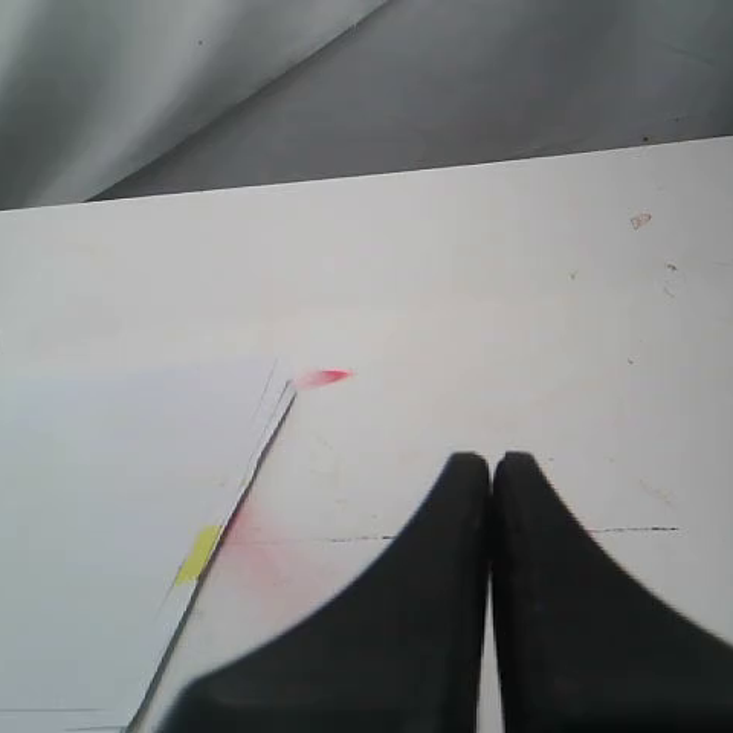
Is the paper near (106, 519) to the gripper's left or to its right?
left
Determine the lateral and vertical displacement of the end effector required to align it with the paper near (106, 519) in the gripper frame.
left by 0.180 m / down by 0.138 m
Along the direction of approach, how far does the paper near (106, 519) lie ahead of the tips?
about 0.215 m
